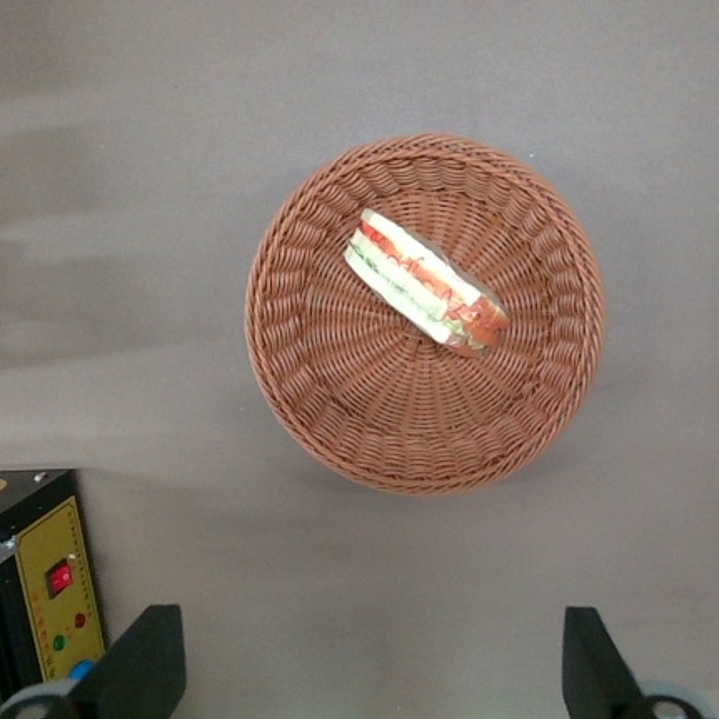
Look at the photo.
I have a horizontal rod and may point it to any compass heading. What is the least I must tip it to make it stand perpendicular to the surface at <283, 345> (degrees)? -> 33 degrees
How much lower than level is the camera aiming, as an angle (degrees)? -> 78 degrees
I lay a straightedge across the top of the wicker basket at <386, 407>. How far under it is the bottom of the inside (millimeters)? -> 46 millimeters
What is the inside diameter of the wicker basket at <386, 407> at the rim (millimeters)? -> 274 millimeters
